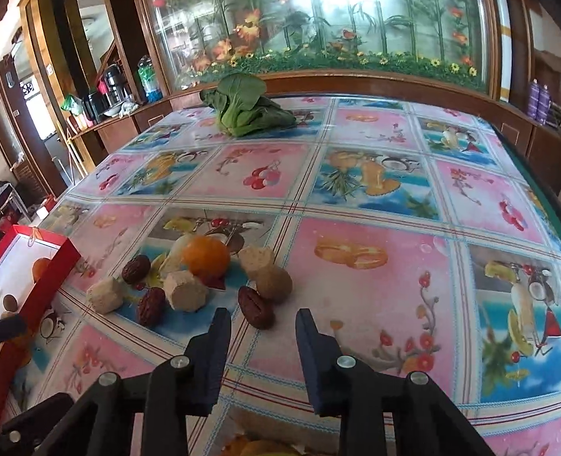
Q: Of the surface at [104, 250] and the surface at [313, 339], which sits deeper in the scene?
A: The surface at [104, 250]
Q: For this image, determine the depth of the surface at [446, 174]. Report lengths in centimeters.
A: 24 centimeters
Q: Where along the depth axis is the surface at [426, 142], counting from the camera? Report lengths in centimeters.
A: 31 centimeters
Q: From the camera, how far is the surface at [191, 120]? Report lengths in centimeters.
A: 52 centimeters
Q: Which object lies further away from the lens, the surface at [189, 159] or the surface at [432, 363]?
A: The surface at [189, 159]
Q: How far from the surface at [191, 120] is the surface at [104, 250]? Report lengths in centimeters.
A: 41 centimeters
